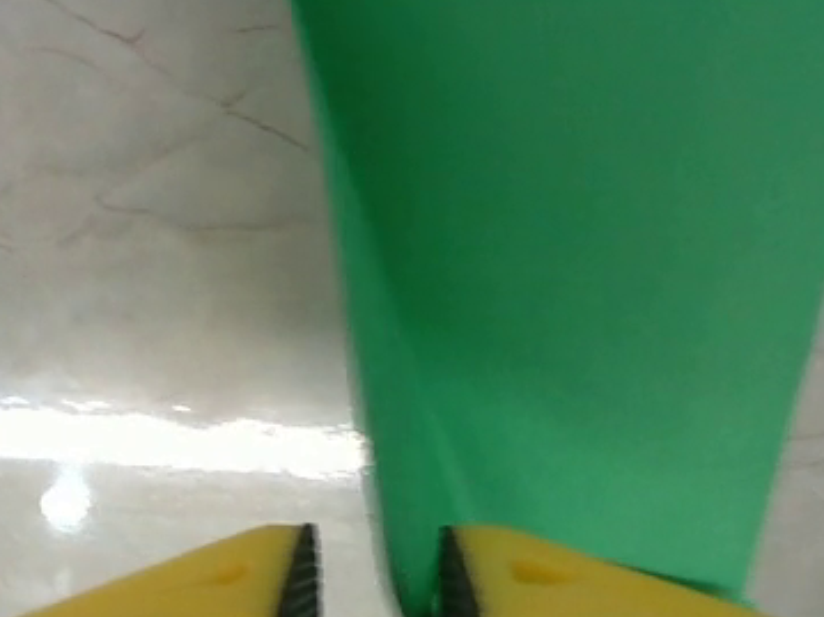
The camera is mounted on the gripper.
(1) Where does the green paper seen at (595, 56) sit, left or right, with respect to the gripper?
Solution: right
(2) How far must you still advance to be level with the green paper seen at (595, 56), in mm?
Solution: 52 mm
